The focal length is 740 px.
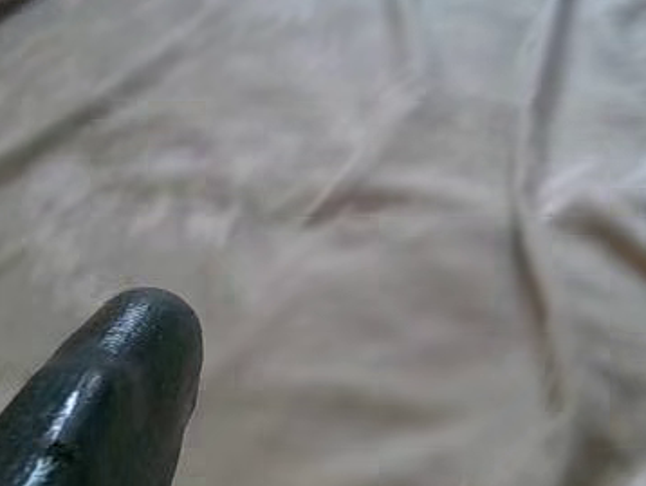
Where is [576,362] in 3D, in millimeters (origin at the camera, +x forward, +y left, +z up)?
(314, -114, -54)

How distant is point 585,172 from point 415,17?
0.248 m

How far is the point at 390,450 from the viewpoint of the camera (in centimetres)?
29.7

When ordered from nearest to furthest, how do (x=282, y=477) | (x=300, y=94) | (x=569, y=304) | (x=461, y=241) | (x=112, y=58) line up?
(x=282, y=477) < (x=569, y=304) < (x=461, y=241) < (x=300, y=94) < (x=112, y=58)

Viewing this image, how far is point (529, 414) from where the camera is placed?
29.8cm

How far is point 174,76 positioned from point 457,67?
0.711 ft

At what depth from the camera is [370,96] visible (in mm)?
521

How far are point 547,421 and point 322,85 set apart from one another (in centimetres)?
32.7

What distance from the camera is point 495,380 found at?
31.7 cm

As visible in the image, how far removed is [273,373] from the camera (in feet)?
1.116

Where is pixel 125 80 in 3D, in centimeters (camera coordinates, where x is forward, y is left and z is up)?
(57.8, 15.1, 12.4)

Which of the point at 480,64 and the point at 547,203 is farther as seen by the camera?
the point at 480,64

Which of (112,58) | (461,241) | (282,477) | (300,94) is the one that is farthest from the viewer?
(112,58)

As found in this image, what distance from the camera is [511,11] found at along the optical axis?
0.596 meters

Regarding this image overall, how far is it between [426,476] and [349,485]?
3.2cm

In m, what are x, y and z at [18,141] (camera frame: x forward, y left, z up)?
(0.530, 0.213, 0.070)

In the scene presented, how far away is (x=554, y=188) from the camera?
41.1 centimetres

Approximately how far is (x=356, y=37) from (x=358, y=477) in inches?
15.82

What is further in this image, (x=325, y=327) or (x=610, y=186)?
(x=610, y=186)

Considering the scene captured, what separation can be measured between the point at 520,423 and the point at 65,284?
26.1 centimetres

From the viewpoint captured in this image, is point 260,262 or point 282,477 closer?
point 282,477

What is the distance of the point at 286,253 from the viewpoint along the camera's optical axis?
1.327ft

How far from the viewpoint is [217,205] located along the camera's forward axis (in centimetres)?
44.8
